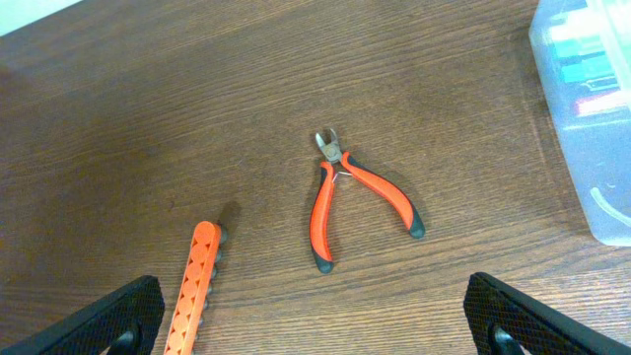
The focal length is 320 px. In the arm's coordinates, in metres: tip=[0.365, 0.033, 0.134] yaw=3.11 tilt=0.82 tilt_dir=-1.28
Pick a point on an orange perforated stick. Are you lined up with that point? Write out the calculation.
Orange perforated stick: at (207, 235)
Spot straight below the gripper: (378, 285)
Error right in the image ≈ -0.128 m
Error up in the image ≈ 0.036 m
Image right, in the arm's axes = (cos(yaw), sin(yaw)) = (cos(3.11), sin(3.11)) = (-1.000, 0.032)
Image up, in the arm's axes = (-sin(yaw), cos(yaw)) = (-0.032, -1.000)
Move = error right × image right + error up × image up = -0.128 × (-1.000, 0.032) + 0.036 × (-0.032, -1.000) = (0.127, -0.040) m
Goal = tip + move = (0.365, 0.033) + (0.127, -0.040) = (0.492, -0.007) m
Length of the move = √(0.127² + (-0.040)²) = 0.133 m
Lined up (within 0.02 m)? 0.133 ≥ 0.02, so no
